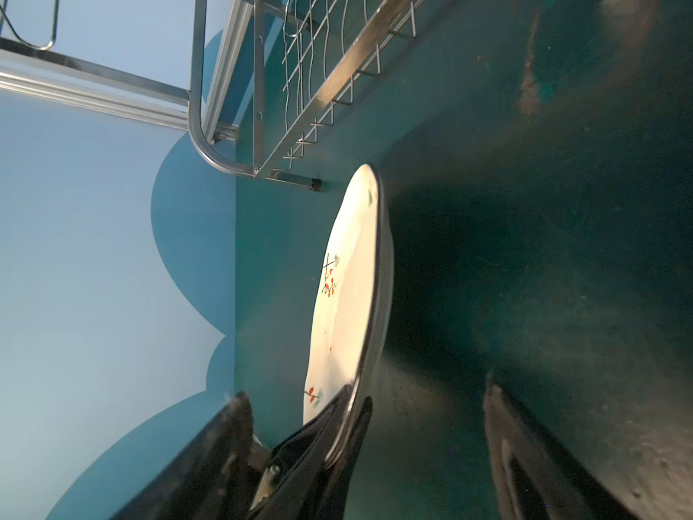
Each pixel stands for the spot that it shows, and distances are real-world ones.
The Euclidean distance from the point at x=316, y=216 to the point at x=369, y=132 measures 13.6 centimetres.
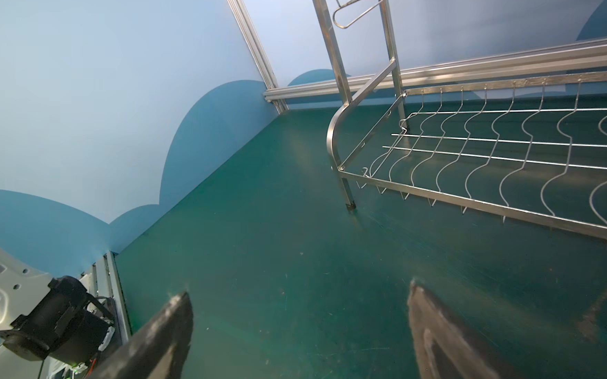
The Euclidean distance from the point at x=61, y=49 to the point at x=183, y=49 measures 28.1 centimetres.
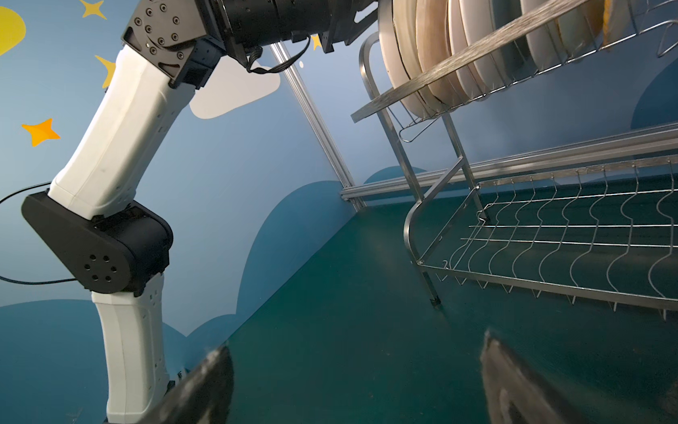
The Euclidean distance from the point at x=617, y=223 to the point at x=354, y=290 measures 48.2 centimetres.
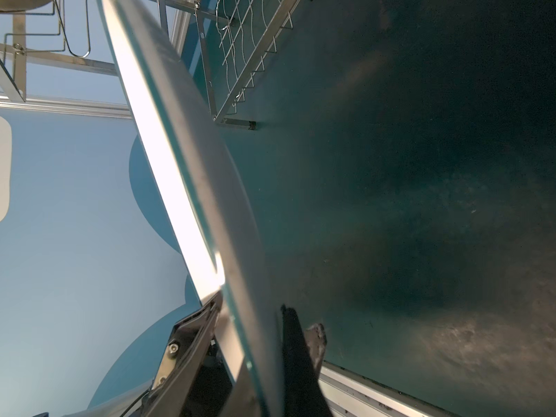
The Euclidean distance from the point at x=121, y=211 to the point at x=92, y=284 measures 22.4 centimetres.
